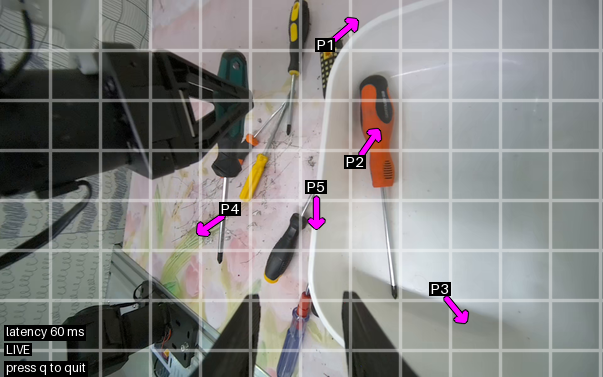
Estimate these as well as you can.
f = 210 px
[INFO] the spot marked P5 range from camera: 0.182 metres
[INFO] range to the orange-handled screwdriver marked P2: 0.195 metres
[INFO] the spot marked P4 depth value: 0.380 metres
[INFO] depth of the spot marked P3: 0.173 metres
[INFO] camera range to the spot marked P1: 0.247 metres
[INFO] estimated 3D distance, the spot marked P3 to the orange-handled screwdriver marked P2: 0.164 metres
